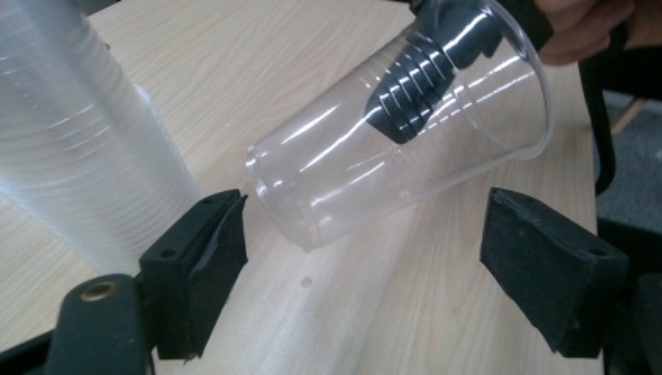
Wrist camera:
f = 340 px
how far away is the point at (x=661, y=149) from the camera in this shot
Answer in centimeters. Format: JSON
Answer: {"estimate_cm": 110.0}
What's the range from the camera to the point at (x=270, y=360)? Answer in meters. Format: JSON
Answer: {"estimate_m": 0.168}
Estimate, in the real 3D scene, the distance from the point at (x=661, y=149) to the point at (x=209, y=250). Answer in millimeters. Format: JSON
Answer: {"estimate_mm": 1518}
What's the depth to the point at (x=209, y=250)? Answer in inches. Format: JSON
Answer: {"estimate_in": 3.0}
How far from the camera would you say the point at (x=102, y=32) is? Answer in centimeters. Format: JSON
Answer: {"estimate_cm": 42.2}
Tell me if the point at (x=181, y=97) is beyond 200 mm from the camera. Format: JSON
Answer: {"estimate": true}
